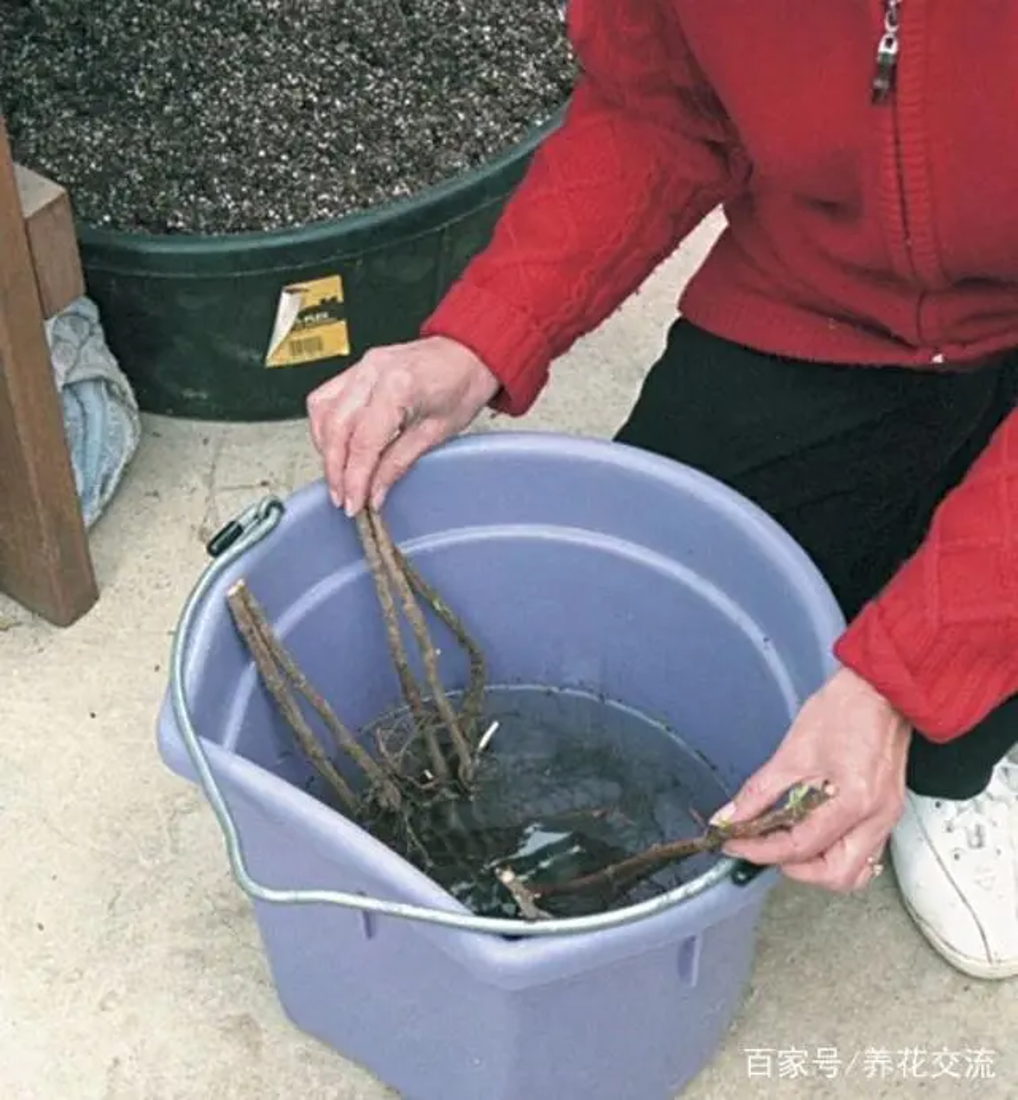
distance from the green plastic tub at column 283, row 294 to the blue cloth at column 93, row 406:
0.24 m
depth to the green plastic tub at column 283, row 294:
3.03 m
